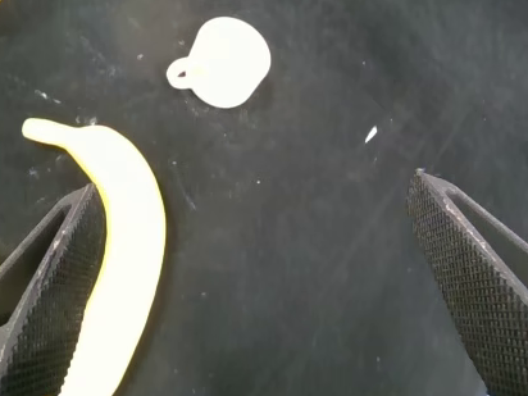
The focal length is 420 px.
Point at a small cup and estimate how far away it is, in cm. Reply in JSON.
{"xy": [224, 67], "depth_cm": 28.5}
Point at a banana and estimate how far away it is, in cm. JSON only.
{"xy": [105, 154], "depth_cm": 24.9}
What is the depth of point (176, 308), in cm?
25.8
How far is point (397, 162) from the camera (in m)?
0.36
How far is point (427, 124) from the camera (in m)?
0.39
